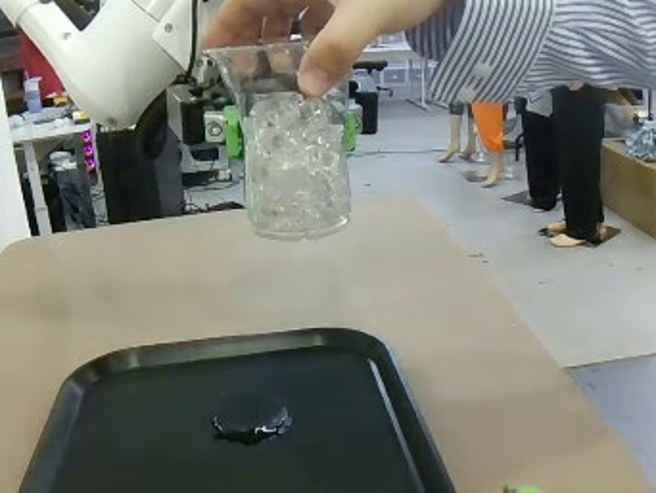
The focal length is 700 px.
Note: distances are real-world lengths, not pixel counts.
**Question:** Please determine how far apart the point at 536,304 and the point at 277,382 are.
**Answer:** 244.8 centimeters.

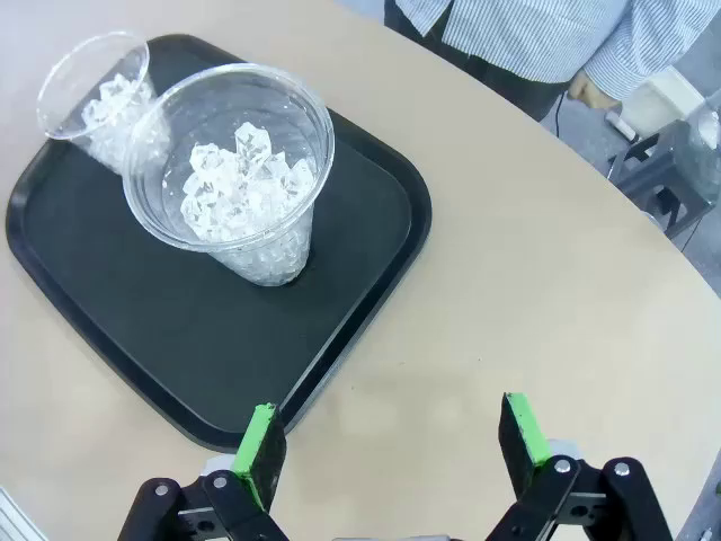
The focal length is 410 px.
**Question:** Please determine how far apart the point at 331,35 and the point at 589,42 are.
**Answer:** 29.4 centimeters.

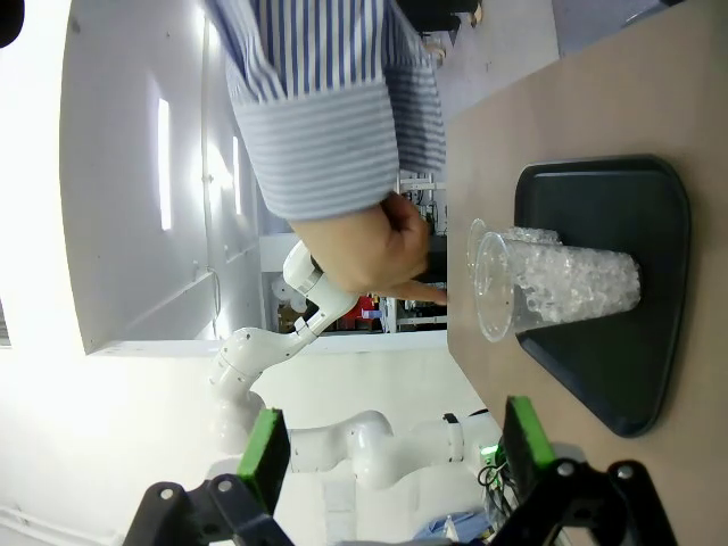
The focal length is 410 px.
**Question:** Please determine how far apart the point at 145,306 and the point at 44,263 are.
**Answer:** 94.0 centimeters.

